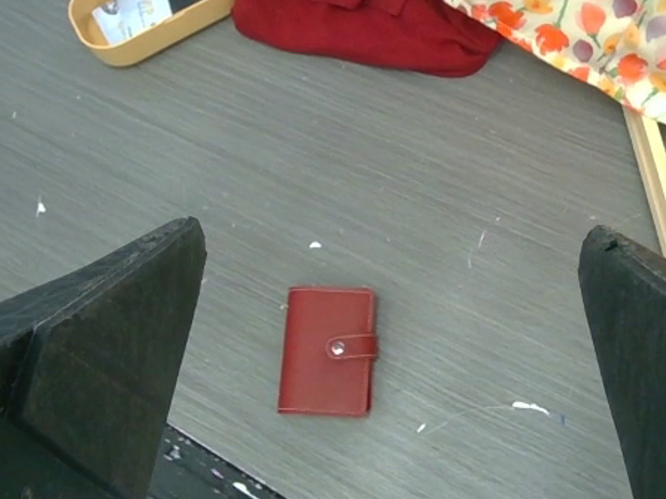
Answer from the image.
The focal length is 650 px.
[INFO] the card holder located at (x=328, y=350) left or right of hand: left
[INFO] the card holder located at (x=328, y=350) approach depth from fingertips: 13.5 centimeters
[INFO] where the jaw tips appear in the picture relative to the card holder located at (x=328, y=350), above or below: above
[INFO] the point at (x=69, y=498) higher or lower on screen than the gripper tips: lower
